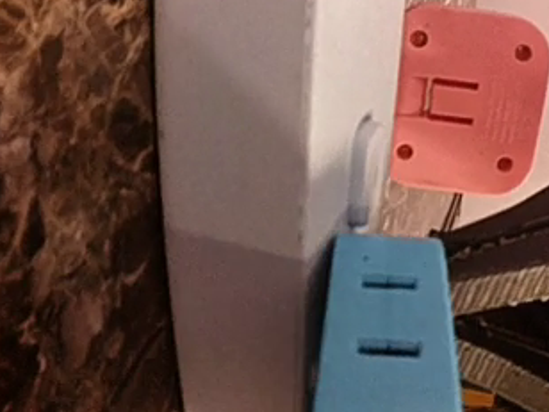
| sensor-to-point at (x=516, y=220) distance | 11.6 cm |
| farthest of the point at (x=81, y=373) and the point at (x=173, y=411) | The point at (x=173, y=411) |
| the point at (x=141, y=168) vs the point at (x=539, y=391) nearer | The point at (x=141, y=168) |
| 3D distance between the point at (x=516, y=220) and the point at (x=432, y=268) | 4.1 cm |
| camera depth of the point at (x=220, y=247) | 9.3 cm |
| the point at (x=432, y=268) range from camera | 8.5 cm |
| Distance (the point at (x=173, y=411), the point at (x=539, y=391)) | 8.0 cm |
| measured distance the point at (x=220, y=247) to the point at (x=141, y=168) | 1.7 cm |
